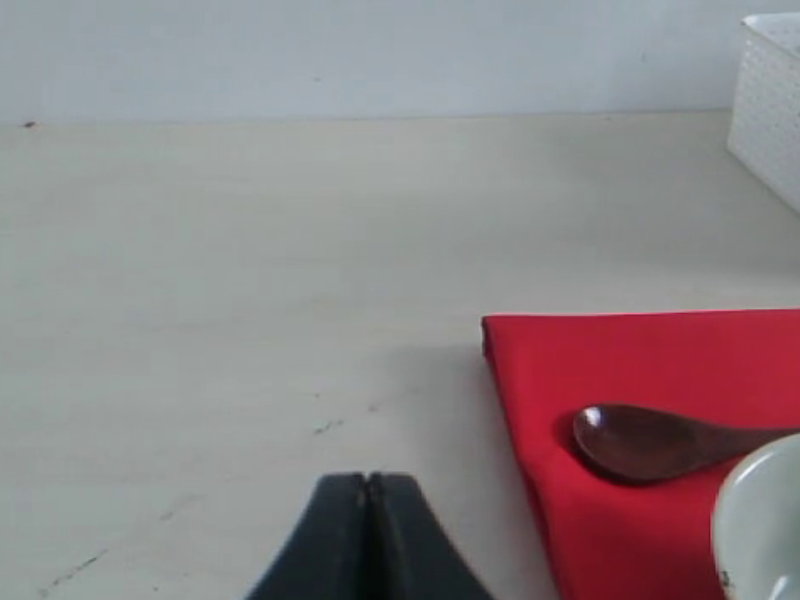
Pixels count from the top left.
the spoon at column 635, row 443 lateral side relative to the gripper = right
the spoon at column 635, row 443 forward distance from tips along the gripper's axis (inches) = 8.2
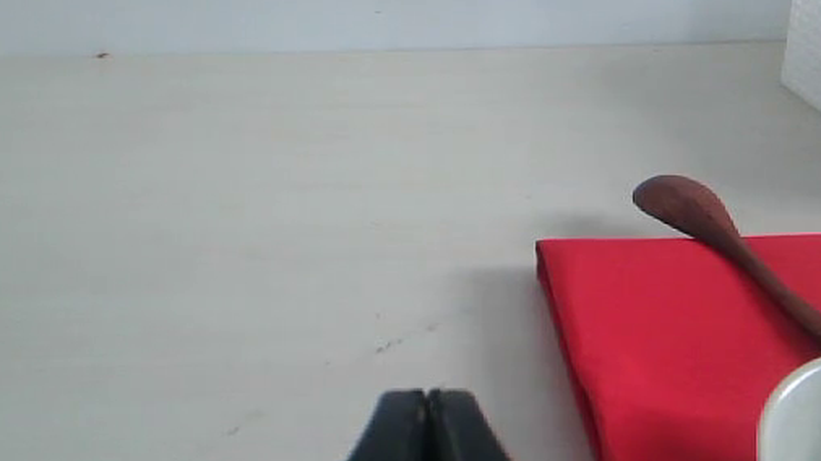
the spoon at column 680, row 202 lateral side relative to the gripper = right
the spoon at column 680, row 202 forward distance from tips along the gripper's axis (inches) = 12.5
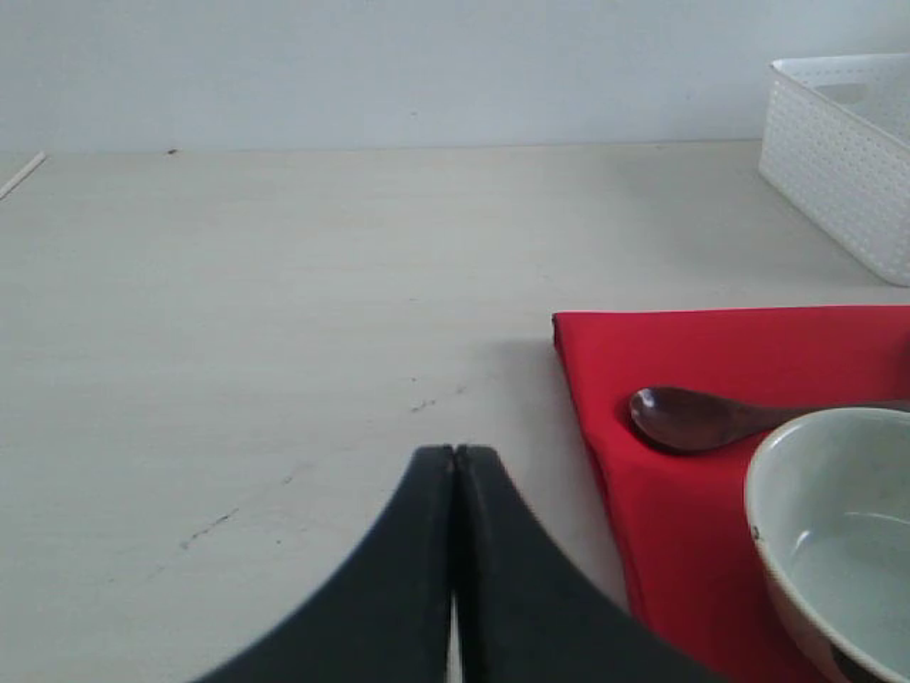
the bowl at column 829, row 475 lateral side relative to the gripper = right
the spoon at column 684, row 420 forward distance from tips along the gripper's axis (inches) = 8.1
